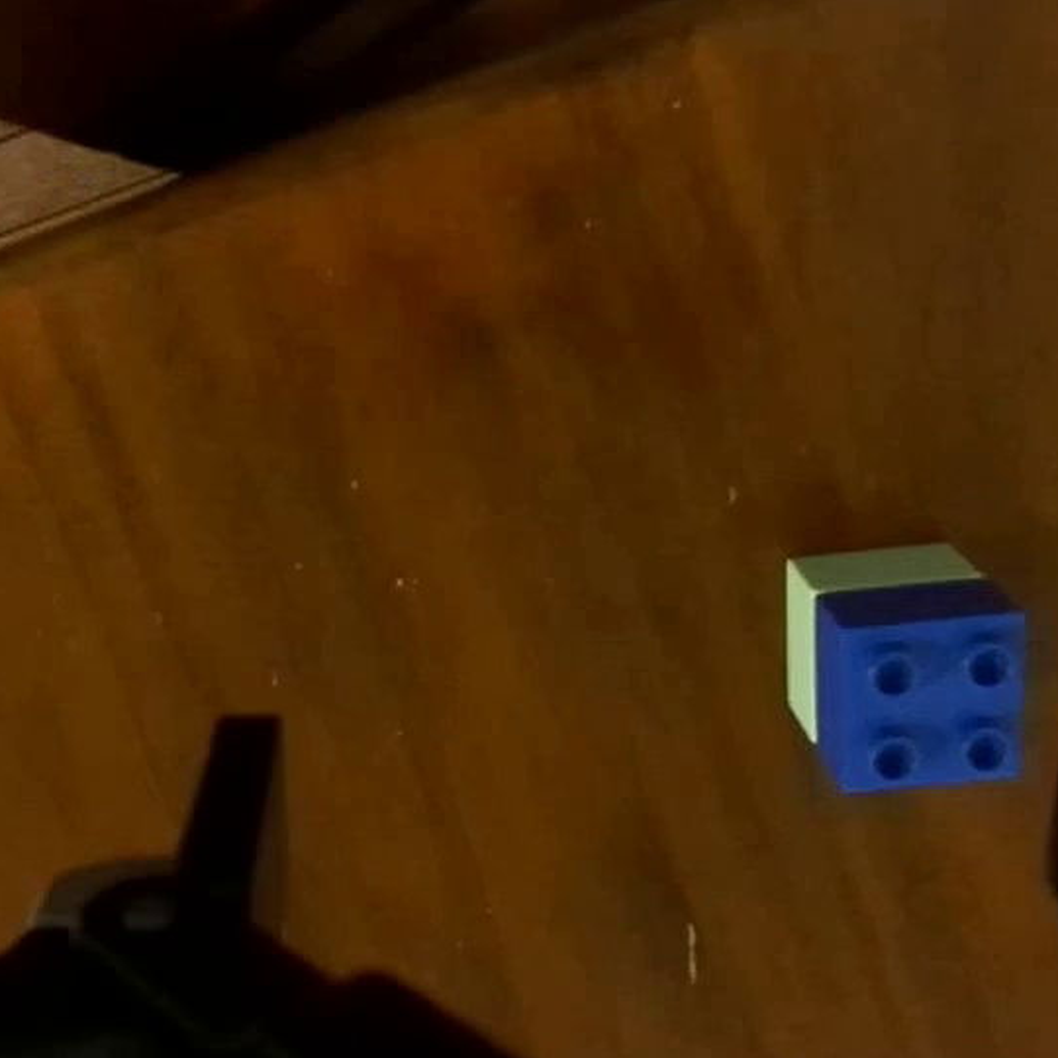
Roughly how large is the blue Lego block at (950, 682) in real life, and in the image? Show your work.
True size ≈ 3.5 cm
Edges: (817, 694), (1024, 676)
Apparent size = sqrt((1024 - 817)^2 + (694 - 676)^2) = 208 px
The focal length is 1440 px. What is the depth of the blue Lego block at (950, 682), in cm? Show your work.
Distance = focal length * true size / apparent size = 1440 * 3.5 / 208 = 24.2 cm
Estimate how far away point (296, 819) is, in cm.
31.2
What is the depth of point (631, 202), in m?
0.264
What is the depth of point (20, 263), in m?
0.271
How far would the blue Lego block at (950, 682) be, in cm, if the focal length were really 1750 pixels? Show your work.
Distance = focal length * true size / apparent size = 1750 * 3.5 / 208 = 29.4 cm
